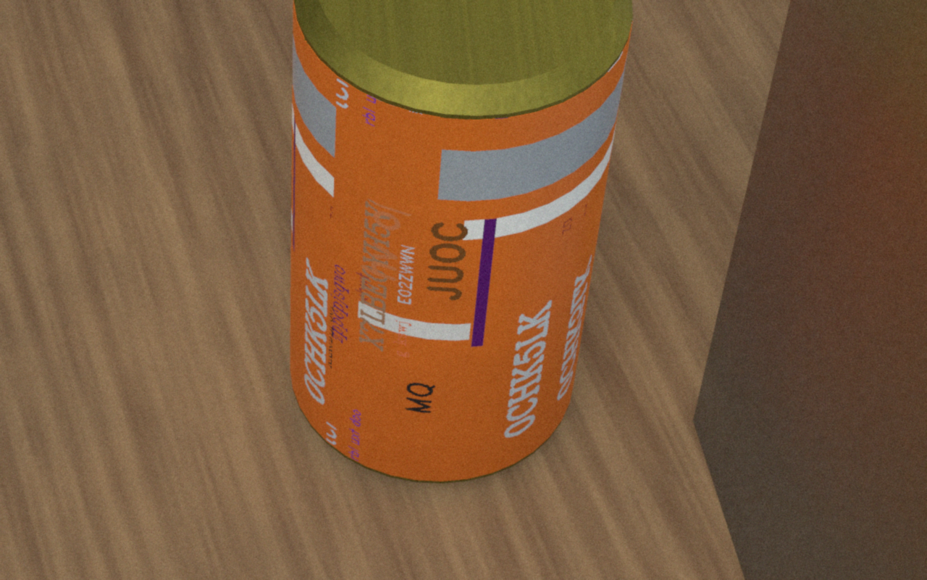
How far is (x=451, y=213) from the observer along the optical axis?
1.394ft

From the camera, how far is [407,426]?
18.74 inches

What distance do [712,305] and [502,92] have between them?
0.482ft

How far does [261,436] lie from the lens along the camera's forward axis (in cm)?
50.1

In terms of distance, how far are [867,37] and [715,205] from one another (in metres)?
0.183

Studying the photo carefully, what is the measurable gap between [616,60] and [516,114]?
0.025m

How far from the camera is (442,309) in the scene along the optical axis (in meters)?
0.446

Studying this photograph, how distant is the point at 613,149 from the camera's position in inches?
22.44

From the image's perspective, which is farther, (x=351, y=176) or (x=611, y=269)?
(x=611, y=269)

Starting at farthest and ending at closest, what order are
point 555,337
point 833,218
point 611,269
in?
point 611,269 → point 555,337 → point 833,218

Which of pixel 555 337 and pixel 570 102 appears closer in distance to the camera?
pixel 570 102

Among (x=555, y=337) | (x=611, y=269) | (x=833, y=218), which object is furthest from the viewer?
(x=611, y=269)

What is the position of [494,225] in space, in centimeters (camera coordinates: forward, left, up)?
(42.9, -0.6, 1.3)

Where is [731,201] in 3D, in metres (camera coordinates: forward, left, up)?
(0.560, -0.068, 0.022)

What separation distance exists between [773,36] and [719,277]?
92 mm

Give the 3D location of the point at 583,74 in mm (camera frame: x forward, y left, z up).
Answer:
(412, -22, 40)

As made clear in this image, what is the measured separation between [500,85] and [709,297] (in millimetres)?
148

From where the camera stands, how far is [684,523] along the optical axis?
1.617 ft

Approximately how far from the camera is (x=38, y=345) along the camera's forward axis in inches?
20.26

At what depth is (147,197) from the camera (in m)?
0.548

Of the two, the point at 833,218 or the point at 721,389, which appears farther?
the point at 721,389

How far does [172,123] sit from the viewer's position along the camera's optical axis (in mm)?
566

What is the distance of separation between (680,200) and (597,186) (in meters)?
0.118
